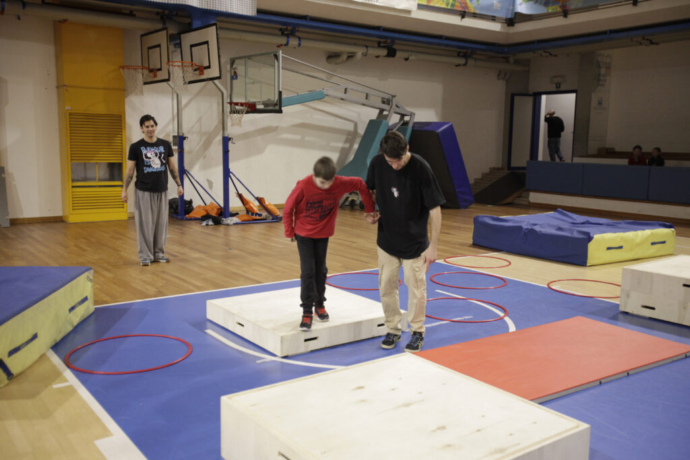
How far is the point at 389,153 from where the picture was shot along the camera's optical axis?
12.8 feet

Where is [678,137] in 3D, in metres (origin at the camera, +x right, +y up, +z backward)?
(8.03, 2.24, -14.98)

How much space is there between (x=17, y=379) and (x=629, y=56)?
16.2 meters

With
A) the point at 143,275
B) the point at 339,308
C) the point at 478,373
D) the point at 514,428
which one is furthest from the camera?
the point at 143,275

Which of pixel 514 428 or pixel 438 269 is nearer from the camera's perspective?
pixel 514 428

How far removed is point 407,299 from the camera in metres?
5.92

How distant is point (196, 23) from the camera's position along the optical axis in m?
10.5

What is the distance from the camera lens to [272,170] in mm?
13367

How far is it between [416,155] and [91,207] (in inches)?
326

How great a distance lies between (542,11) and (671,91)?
13.9ft

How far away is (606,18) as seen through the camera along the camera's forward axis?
12.7 m

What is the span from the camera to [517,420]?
101 inches

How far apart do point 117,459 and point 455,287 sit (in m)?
4.08

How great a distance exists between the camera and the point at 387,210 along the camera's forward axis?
13.6 feet

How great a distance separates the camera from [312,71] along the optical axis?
44.5ft

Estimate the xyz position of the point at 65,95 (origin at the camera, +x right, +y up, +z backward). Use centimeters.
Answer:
(-463, 222, -1027)

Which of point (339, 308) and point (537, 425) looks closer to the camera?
point (537, 425)

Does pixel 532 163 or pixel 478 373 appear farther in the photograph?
pixel 532 163

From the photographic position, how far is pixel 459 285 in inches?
253

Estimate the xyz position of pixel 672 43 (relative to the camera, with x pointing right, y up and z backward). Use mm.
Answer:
(7896, 4496, -14961)

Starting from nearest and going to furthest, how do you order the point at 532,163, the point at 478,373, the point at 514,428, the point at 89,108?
the point at 514,428 < the point at 478,373 < the point at 89,108 < the point at 532,163

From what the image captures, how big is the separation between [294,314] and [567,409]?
6.81ft

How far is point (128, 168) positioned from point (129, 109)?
5.01 meters
